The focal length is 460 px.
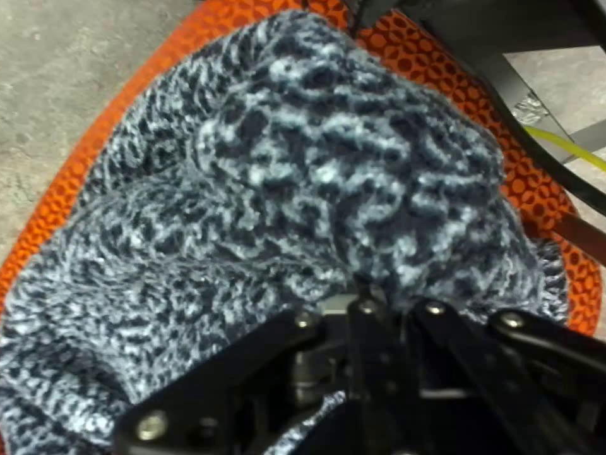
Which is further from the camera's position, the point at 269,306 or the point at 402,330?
the point at 269,306

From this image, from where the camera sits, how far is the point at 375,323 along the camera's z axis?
0.117m

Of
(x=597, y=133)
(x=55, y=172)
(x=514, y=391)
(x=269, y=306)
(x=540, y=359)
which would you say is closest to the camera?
(x=514, y=391)

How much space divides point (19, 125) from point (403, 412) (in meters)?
1.088

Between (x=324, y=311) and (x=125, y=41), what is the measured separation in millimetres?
910

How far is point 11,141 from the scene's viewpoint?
0.961 metres

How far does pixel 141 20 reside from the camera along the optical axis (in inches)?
34.18

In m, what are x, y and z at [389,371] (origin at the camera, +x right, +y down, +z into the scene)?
(0.017, 0.029, 0.094)

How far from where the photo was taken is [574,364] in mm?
106

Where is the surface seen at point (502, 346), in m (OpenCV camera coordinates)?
(0.047, 0.028, 0.112)

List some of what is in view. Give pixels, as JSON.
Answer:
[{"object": "blanket", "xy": [272, 190]}]

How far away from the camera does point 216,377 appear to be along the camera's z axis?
0.097 meters

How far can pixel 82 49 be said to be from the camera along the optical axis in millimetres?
891

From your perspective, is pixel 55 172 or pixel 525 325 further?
pixel 55 172

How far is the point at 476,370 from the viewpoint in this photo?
9.5 cm

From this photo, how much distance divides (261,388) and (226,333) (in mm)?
78

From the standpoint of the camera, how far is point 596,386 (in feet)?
0.339

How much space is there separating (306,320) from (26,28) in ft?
3.346
